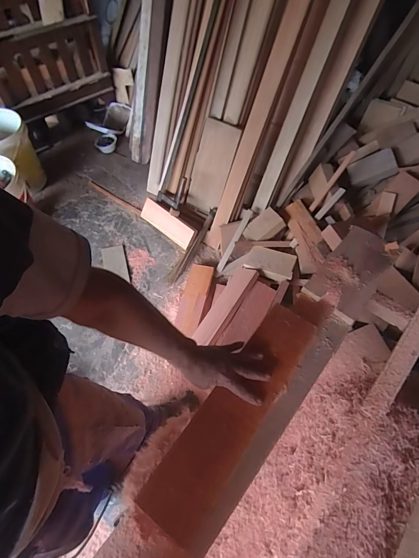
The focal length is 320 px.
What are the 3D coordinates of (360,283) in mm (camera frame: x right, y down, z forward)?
(379, 11, 792)

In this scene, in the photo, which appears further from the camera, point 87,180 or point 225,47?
point 87,180

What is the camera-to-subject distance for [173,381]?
1.315 m

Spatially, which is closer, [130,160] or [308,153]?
[308,153]

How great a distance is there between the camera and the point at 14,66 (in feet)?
5.403

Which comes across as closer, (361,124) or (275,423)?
(275,423)

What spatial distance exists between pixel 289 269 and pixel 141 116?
3.944 ft

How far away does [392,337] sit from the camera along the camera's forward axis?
115.5 centimetres

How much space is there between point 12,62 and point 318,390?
2152 millimetres

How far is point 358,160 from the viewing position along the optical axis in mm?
1596

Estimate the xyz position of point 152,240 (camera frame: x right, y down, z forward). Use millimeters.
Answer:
(-300, -203, 1672)

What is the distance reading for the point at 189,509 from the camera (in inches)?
20.81

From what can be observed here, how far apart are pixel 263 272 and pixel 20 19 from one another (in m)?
2.356

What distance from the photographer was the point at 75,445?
55.0cm

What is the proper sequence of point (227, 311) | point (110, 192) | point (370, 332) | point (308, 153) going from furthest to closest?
point (110, 192) → point (308, 153) → point (227, 311) → point (370, 332)

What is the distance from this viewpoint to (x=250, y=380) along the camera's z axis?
0.621m

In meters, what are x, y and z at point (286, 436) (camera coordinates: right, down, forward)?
(0.279, 0.573, 1.149)

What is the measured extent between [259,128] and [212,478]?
138.8 centimetres

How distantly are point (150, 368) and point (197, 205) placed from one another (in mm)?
856

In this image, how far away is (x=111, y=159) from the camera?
1.953 meters

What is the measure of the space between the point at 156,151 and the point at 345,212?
1.059 meters

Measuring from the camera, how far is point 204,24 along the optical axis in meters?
1.456

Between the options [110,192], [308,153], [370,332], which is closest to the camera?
[370,332]
